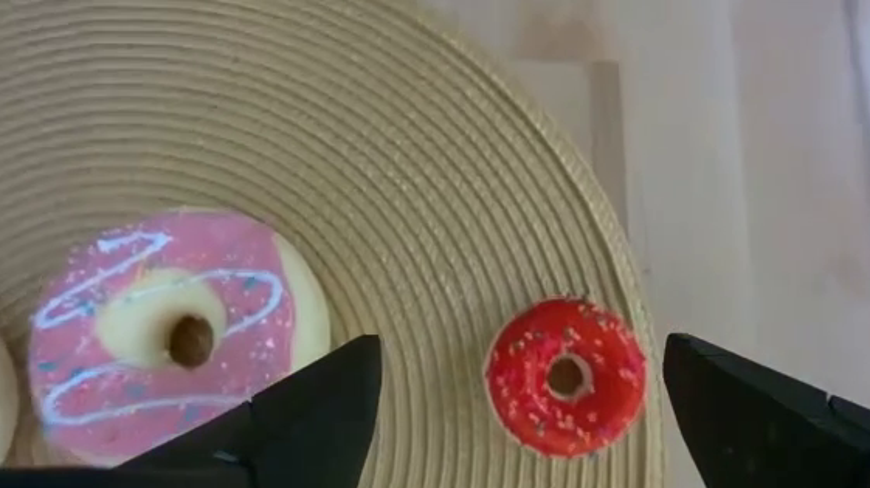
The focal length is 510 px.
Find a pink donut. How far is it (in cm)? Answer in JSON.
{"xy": [120, 403], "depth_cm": 13.6}
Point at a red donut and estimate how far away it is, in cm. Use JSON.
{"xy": [563, 374], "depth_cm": 15.7}
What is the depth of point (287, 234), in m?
0.172
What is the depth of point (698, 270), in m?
0.177
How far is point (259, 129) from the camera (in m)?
0.177
